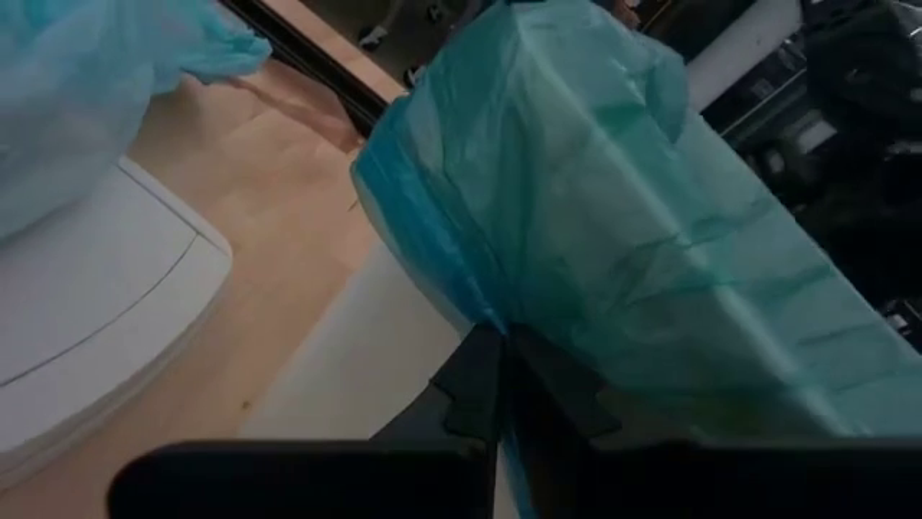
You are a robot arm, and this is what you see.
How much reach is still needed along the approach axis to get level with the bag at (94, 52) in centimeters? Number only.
14.2
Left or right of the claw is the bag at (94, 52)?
left
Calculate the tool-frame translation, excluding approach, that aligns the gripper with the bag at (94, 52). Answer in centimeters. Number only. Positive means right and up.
(-18.6, 7.5)
